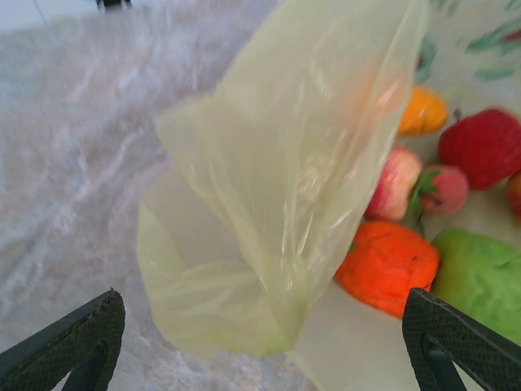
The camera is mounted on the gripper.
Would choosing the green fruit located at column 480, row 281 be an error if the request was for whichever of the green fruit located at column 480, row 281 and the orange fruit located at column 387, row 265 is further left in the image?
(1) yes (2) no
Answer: 1
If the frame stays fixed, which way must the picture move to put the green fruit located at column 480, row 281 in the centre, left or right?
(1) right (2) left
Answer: 2
